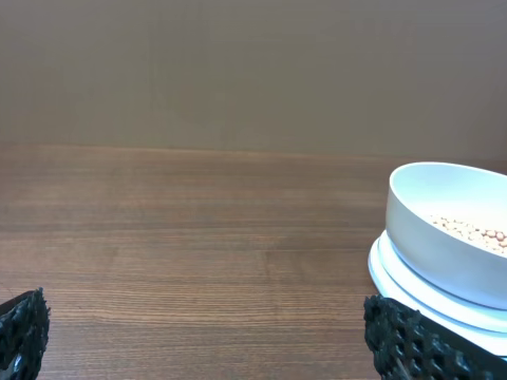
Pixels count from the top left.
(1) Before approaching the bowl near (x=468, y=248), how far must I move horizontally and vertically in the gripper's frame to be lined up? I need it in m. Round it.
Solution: right: 0.18 m and down: 0.07 m
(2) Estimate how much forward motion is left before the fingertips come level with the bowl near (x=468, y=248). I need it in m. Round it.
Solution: about 0.13 m
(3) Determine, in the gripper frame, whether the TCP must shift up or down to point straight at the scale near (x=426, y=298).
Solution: down
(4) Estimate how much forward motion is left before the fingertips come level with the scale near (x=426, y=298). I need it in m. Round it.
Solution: about 0.15 m
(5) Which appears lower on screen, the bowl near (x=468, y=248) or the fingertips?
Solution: the fingertips
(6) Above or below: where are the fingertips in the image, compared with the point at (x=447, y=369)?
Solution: above
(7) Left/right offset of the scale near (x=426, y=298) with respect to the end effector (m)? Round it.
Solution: right: 0.18 m
